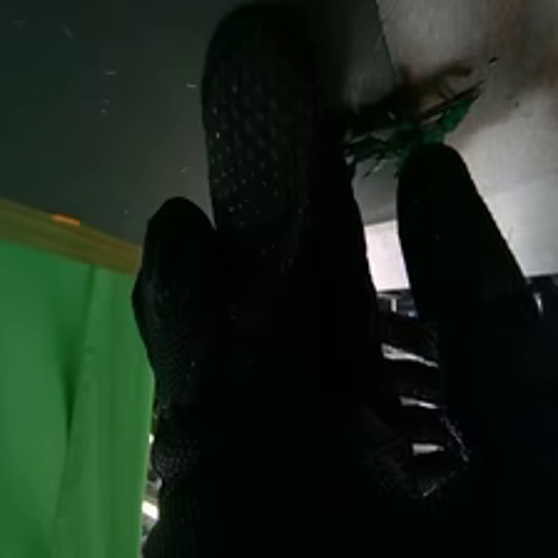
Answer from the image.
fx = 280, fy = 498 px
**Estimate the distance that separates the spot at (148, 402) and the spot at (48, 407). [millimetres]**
around 401mm

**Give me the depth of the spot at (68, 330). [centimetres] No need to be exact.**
around 113cm

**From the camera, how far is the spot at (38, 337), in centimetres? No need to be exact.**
around 103cm

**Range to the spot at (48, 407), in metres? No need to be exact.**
around 1.06m

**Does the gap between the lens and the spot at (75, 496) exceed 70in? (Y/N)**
N

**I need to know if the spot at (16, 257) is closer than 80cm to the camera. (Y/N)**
N

